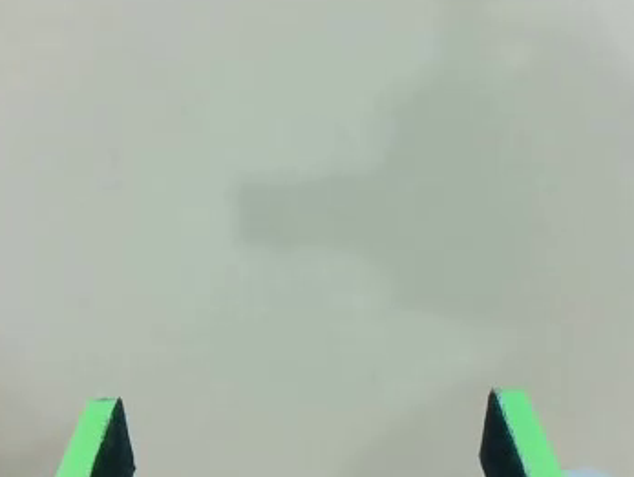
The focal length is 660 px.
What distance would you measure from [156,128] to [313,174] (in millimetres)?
78

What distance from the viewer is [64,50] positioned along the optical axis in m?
0.299

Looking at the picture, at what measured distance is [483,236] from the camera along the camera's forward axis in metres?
0.317

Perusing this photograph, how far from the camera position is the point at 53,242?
0.318 m

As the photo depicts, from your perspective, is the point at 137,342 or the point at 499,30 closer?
the point at 499,30

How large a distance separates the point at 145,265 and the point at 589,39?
0.806 feet

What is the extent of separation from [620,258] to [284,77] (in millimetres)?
192

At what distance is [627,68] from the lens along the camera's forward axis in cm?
30.0

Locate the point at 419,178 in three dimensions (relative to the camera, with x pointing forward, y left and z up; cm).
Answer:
(31.1, -4.8, 2.8)

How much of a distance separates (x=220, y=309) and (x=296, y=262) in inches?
1.77

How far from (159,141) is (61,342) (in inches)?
4.67

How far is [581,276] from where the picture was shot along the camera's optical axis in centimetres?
32.1

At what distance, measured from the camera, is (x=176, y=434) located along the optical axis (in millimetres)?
338

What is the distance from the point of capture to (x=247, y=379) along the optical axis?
33.1 centimetres

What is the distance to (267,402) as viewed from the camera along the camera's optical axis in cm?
33.4

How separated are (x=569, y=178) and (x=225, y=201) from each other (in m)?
0.168

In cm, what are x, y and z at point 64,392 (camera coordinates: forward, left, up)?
(33.4, 13.5, -8.3)

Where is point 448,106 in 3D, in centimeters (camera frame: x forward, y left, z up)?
(30.5, -6.2, 6.2)

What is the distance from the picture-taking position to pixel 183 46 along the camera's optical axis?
299mm

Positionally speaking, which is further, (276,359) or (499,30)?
(276,359)
